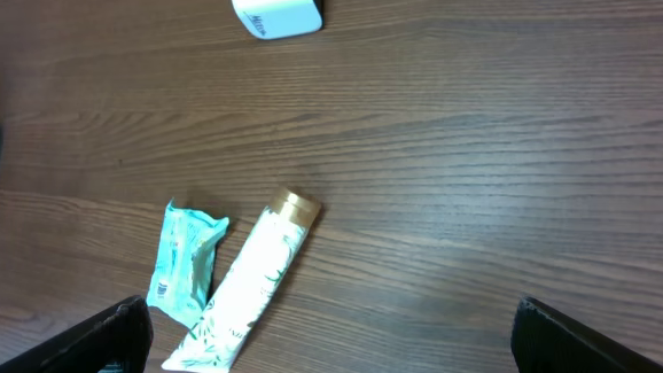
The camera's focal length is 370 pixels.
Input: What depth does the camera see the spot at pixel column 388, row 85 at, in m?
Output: It's roughly 0.383 meters from the lens.
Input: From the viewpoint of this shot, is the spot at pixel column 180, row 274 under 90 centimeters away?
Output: Yes.
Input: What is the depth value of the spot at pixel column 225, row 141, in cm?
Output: It's 44.1 centimeters away.
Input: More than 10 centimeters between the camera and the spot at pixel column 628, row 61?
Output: Yes.
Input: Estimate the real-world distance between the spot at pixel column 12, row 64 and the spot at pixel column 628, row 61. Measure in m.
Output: Straight line: 0.841 meters.
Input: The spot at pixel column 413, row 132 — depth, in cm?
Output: 36.8 centimeters, roughly.
